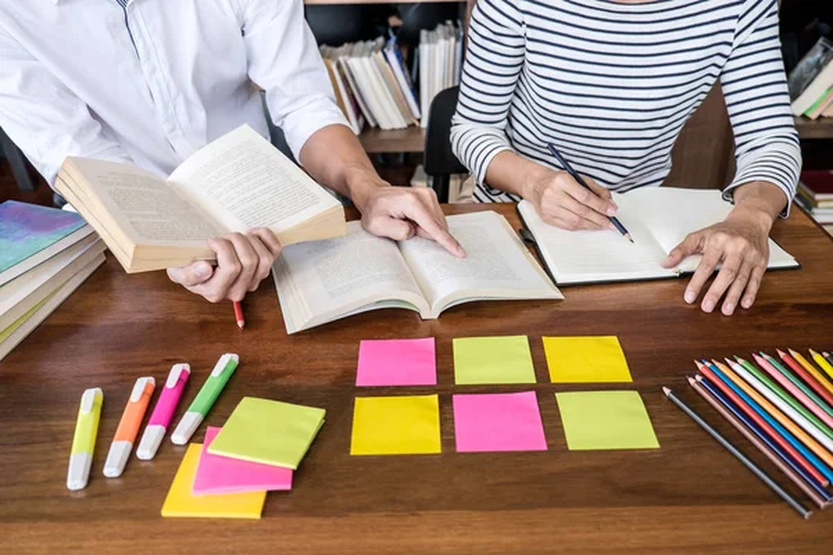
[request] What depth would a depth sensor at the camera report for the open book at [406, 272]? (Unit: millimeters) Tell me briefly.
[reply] 924 mm.
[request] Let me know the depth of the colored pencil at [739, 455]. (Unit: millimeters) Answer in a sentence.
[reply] I'd say 741 mm.
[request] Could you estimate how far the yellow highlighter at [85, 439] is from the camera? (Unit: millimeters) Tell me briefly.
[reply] Estimated at 756 mm.
